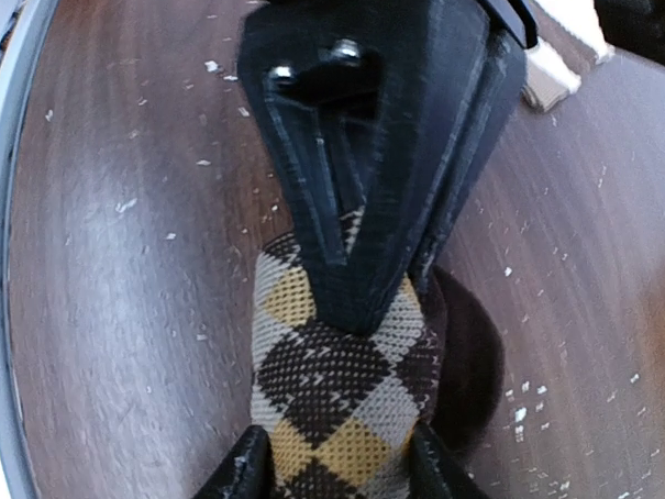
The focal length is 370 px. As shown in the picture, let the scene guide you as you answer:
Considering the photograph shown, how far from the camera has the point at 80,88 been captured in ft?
0.429

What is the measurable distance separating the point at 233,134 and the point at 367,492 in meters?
0.130

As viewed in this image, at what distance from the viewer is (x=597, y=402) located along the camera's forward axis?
0.139 m

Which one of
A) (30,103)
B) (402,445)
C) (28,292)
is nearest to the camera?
(402,445)

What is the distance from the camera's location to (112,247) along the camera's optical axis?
11.5 cm

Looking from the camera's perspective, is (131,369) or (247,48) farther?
(131,369)

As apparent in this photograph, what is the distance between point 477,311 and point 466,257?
0.074 ft

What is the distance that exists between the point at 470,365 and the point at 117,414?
0.127m

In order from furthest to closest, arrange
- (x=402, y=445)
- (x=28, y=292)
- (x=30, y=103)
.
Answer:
(x=30, y=103) → (x=28, y=292) → (x=402, y=445)

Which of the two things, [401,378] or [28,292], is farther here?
[28,292]

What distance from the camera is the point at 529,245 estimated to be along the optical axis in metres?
0.156

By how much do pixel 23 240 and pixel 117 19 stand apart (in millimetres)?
124

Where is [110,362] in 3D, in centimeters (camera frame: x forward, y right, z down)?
(10.4, -7.2, 3.7)

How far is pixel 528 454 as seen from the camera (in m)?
0.125

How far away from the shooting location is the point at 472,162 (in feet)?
0.270

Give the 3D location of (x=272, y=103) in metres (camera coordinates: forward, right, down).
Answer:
(0.085, -0.015, -0.035)

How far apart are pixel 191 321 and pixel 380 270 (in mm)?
70

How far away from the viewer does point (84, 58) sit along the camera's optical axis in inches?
5.34

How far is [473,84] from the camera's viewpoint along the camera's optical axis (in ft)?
0.224

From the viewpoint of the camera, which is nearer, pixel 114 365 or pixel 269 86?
pixel 269 86

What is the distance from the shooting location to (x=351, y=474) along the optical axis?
0.070 meters

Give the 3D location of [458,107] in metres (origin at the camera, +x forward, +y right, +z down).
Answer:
(0.068, 0.025, -0.028)

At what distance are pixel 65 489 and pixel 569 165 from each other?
0.919 ft
